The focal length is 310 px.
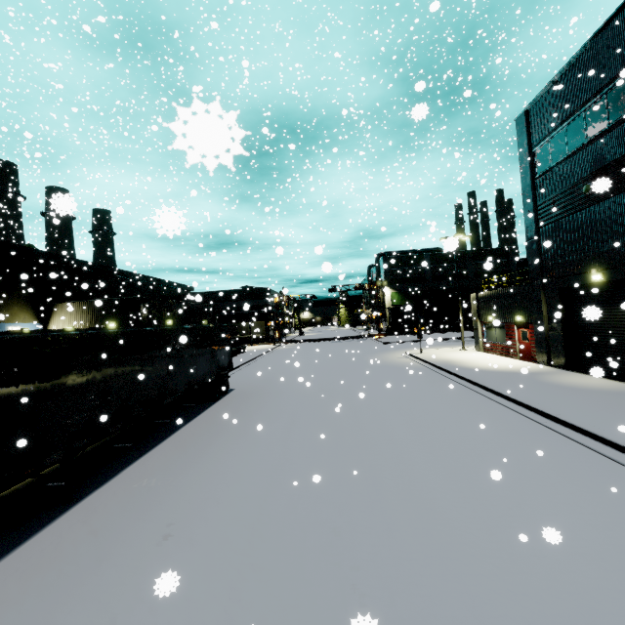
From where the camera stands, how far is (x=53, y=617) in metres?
4.30

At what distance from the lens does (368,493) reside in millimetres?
6770

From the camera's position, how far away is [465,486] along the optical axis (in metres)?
6.75

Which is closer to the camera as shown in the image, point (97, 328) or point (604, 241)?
point (97, 328)

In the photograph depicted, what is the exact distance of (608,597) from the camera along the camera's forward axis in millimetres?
4016

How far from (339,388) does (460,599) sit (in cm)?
1314

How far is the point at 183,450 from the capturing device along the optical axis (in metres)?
9.91

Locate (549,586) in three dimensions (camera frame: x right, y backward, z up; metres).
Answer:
(3.21, -4.23, -3.71)

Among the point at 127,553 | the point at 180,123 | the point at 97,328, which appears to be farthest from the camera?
the point at 97,328

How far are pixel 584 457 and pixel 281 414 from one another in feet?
31.6

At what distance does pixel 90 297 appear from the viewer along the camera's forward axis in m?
30.4

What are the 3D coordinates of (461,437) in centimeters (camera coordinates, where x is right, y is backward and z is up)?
(446, -937, -376)

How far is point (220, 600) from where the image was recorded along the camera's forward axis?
437 centimetres

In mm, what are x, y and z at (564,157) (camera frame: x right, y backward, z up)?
(12710, -15734, 7793)

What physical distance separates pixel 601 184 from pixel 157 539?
8.59 metres

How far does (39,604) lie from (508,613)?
21.1ft

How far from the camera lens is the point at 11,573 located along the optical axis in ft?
17.0

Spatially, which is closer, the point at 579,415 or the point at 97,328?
the point at 97,328

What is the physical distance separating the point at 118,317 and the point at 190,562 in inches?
955

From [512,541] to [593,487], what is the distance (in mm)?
2817

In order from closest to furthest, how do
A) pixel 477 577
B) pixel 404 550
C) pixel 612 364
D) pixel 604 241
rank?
pixel 477 577 → pixel 404 550 → pixel 612 364 → pixel 604 241

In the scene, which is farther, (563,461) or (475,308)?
(475,308)

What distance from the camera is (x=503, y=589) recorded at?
423cm
